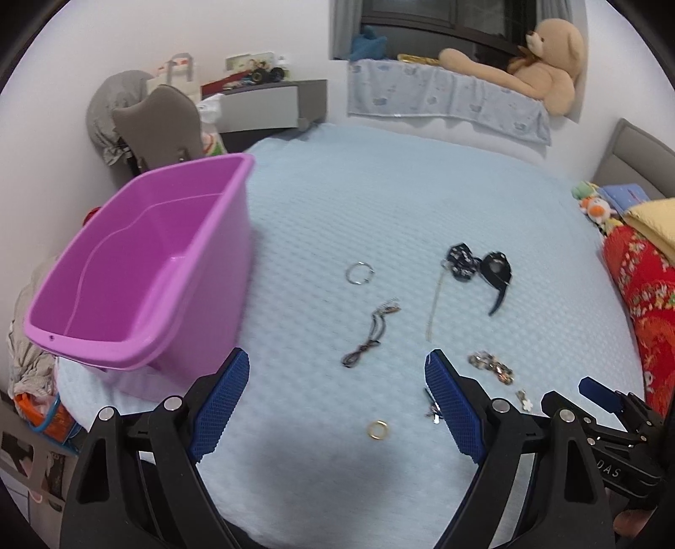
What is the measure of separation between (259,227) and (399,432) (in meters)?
0.46

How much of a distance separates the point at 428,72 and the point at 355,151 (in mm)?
675

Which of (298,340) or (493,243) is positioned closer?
(298,340)

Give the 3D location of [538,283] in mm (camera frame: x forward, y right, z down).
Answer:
(429, 426, 1)

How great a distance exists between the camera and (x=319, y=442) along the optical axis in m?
0.25

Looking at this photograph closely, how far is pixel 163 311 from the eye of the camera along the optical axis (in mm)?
141

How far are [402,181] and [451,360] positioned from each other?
550mm

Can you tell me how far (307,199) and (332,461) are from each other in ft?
1.79

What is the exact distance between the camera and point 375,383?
302 millimetres

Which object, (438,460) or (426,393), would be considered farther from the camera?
(426,393)

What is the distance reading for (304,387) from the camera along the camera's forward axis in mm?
297

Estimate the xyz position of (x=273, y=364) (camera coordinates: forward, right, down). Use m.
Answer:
(0.316, -0.084, 0.105)

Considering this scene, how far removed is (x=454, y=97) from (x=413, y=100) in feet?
0.73

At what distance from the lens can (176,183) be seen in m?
0.36

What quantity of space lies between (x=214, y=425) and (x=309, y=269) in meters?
0.37

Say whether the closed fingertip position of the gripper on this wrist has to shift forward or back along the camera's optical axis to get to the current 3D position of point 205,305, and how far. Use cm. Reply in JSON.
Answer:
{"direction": "forward", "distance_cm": 9.1}

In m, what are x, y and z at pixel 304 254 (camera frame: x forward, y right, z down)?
(0.464, -0.061, -0.051)

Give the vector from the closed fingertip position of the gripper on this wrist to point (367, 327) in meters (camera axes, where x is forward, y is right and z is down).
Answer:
(0.230, 0.042, 0.027)

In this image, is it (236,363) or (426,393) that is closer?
(236,363)

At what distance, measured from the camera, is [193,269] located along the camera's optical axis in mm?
172

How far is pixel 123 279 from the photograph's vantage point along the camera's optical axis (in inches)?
12.40

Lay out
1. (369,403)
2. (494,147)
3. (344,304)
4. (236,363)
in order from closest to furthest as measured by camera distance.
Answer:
(236,363)
(369,403)
(344,304)
(494,147)

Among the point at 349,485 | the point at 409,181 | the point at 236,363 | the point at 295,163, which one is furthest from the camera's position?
the point at 295,163

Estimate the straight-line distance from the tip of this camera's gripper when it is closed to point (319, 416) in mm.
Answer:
186

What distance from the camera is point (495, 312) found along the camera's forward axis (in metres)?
0.38

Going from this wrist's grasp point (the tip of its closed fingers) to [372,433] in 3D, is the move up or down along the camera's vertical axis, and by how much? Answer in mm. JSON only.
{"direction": "down", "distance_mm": 136}

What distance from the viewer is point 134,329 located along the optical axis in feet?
1.08
